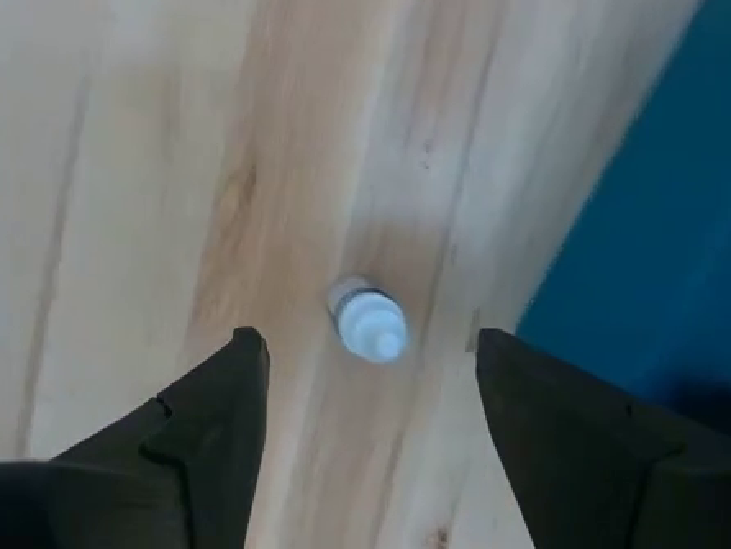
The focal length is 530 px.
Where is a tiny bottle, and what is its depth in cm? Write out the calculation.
Location: (367, 322)
Opposite edges: (346, 349), (386, 293)
Size in the image = sqrt((386 - 346)^2 + (349 - 293)^2) = 69 px
Physical size ≈ 1.8 cm
Distance = focal length * physical size / size in the image = 530 * 1.8 / 69 = 13.8 cm
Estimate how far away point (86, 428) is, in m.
0.17
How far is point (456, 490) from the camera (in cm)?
18.8
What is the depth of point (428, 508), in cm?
18.8
